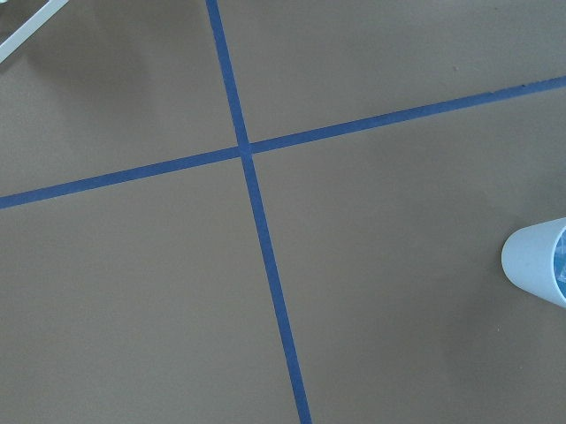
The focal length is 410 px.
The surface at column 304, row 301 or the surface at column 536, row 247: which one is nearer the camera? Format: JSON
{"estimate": "surface at column 536, row 247"}
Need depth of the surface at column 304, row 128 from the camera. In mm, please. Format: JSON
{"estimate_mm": 372}
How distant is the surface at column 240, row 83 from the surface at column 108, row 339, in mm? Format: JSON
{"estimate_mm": 255}
